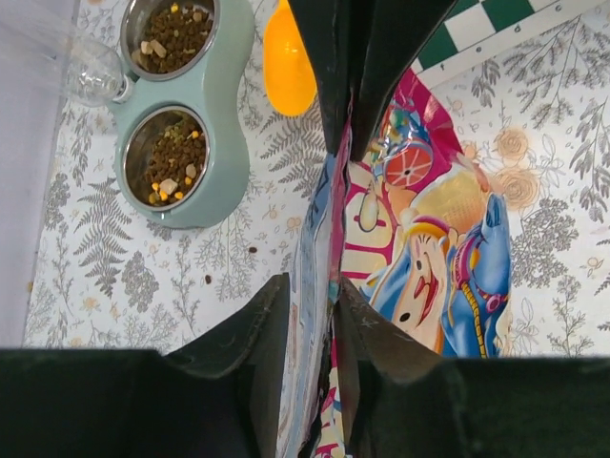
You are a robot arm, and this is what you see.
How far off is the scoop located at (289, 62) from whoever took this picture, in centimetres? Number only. 41.9
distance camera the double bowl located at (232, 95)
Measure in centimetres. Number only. 47.9
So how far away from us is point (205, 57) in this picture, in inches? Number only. 17.5
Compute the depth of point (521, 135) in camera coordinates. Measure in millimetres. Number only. 375
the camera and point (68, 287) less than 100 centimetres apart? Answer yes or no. yes
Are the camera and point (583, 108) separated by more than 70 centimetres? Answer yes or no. no
